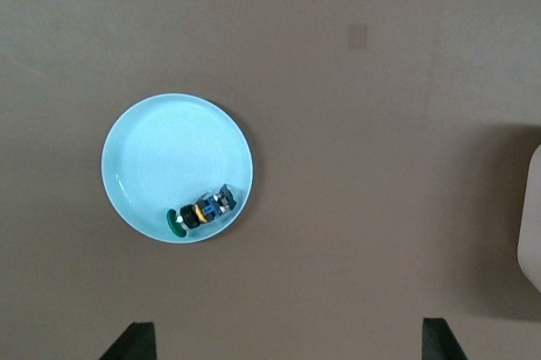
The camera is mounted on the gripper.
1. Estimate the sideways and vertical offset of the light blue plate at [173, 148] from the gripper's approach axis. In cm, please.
The alignment correction needed for the light blue plate at [173, 148] in the gripper's frame is 17.5 cm to the left and 4.0 cm up.
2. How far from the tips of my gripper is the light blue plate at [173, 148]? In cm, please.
Around 44.3 cm to the light blue plate at [173, 148].
